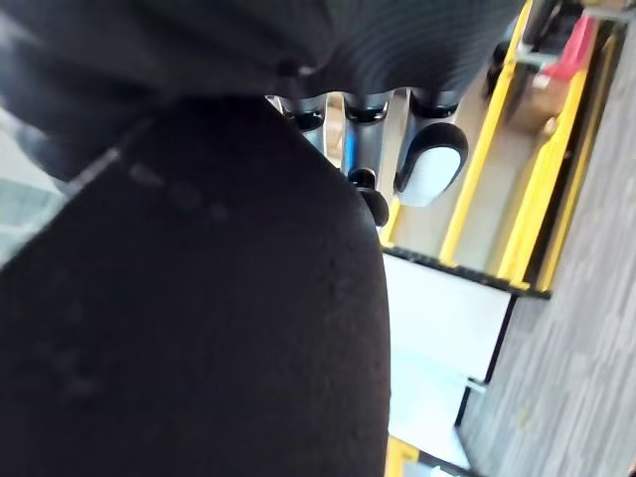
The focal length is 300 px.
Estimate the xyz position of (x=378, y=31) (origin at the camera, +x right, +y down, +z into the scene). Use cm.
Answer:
(1.4, -4.6, 6.4)

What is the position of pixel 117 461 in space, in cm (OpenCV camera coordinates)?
(-2.0, 2.2, 3.1)

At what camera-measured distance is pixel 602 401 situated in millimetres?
1050

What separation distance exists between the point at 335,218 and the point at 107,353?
4.9 centimetres

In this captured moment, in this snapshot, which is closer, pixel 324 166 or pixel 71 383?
pixel 71 383

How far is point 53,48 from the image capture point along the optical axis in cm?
3.6

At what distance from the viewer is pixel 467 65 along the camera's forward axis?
0.089 metres

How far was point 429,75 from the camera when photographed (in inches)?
3.28

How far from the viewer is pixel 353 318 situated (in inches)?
2.60

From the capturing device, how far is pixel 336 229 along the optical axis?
6.9 centimetres

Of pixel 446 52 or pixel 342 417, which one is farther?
pixel 446 52

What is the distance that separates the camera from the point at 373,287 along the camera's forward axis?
0.249 ft

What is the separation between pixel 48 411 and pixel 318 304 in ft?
0.137

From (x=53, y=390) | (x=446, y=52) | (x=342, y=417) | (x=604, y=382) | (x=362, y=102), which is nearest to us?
(x=53, y=390)

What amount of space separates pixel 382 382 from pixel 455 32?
0.085 m

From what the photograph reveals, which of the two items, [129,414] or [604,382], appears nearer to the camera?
[129,414]

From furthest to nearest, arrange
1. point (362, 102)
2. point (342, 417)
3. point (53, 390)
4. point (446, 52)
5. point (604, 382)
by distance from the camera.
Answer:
point (604, 382) > point (362, 102) > point (446, 52) > point (342, 417) > point (53, 390)

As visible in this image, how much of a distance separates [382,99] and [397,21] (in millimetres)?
60

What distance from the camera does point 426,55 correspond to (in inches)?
2.93

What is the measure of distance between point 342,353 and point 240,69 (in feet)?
0.177

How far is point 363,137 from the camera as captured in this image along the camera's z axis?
14.2 centimetres

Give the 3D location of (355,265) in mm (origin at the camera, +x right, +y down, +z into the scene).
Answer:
(10, 4, 72)

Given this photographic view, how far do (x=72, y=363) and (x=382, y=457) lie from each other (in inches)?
2.67
